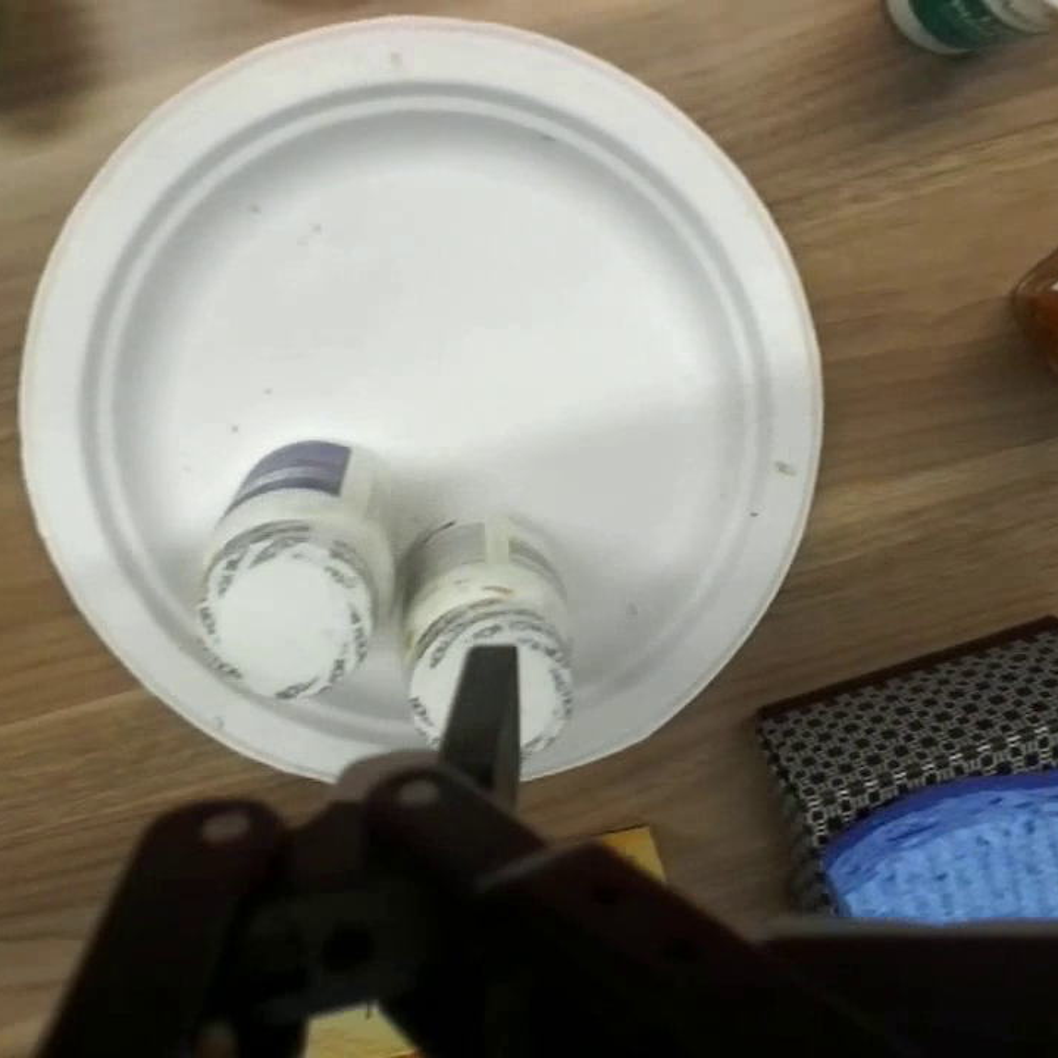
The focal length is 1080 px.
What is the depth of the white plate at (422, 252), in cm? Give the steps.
Actual size ≈ 21.8 cm
Edges: (20, 405), (818, 389)
Size in pixels = √((818 − 20)² + (405 − 389)²) = 798 px
Depth = focal length × actual size / size in pixels = 1080 × 21.8 / 798 = 29.5 cm
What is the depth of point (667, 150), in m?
0.285
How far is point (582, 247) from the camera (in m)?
0.308
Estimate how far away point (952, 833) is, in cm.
29.8
